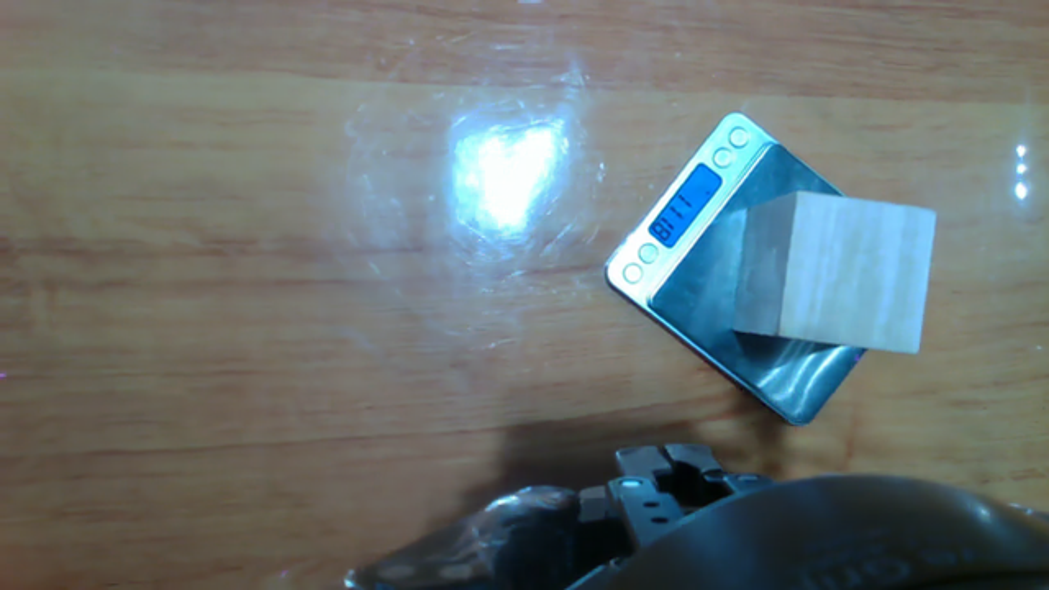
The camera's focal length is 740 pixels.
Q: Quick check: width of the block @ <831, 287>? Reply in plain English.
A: Width-wise, the block @ <831, 287> comes in at 3.0 inches.
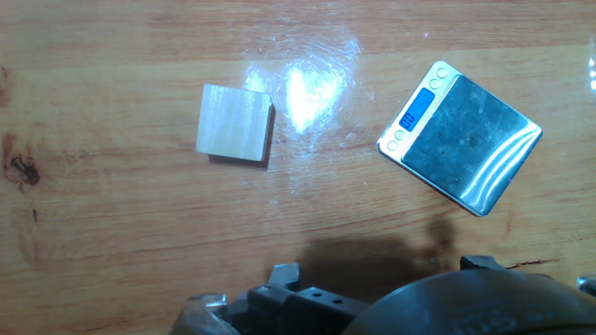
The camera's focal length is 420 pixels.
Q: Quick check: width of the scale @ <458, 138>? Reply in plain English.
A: Width-wise, the scale @ <458, 138> comes in at 4.9 inches.
